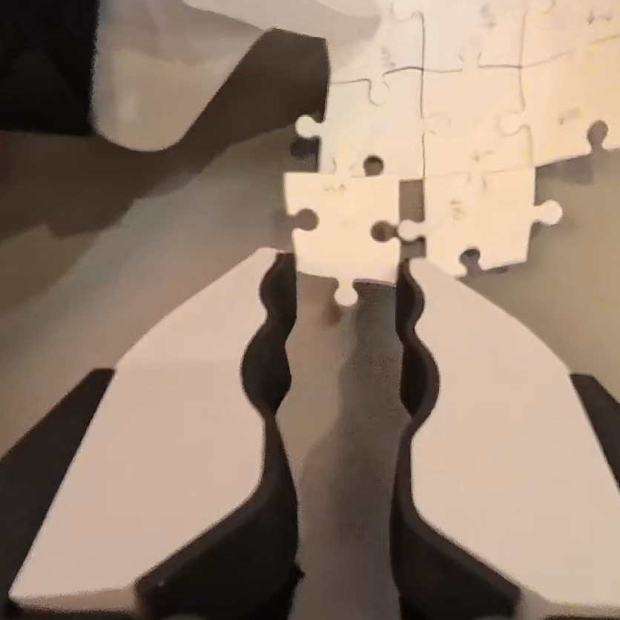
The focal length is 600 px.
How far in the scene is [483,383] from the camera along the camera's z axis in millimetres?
90

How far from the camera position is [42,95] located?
0.120 meters

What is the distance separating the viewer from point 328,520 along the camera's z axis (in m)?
0.155

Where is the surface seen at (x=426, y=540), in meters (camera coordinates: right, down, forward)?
(0.014, 0.027, 0.068)

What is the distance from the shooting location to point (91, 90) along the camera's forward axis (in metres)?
0.123

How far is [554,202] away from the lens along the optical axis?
0.145 meters

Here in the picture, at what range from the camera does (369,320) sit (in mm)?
159

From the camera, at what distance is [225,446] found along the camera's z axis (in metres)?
0.080

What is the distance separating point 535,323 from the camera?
0.483 feet

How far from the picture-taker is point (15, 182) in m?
0.193
